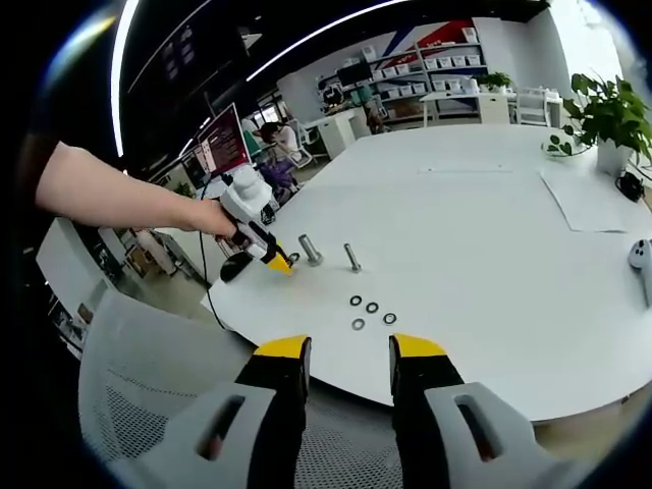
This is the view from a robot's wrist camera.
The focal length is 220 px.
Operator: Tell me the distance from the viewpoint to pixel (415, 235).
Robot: 38.4 centimeters or so.
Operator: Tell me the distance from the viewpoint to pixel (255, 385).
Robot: 6.2 centimeters or so.
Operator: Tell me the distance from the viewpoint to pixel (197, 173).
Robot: 391.9 centimeters or so.
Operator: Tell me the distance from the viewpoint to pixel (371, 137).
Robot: 113.2 centimeters or so.
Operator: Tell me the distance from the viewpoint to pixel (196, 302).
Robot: 161.5 centimeters or so.
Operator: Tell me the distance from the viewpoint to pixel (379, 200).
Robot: 53.3 centimeters or so.
